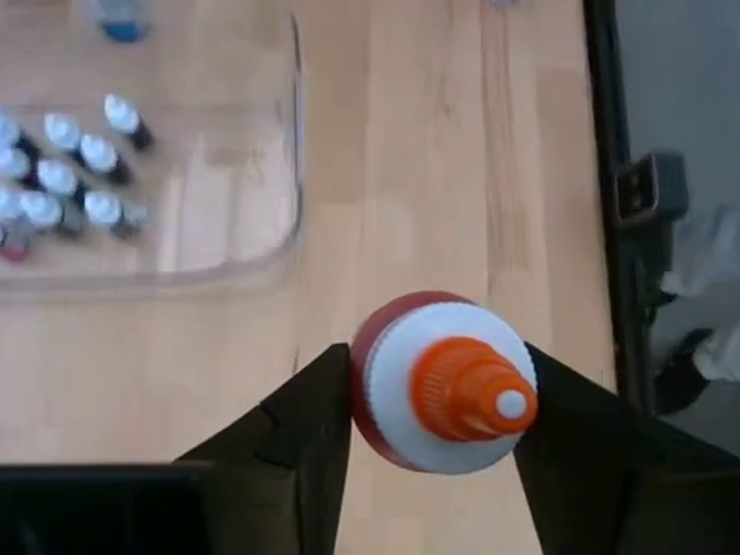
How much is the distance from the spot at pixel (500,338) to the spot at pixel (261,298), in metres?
0.284 m
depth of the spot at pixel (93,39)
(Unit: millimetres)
403 mm
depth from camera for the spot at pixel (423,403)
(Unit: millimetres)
78 mm
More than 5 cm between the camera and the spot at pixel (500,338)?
yes
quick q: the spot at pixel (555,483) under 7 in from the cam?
yes
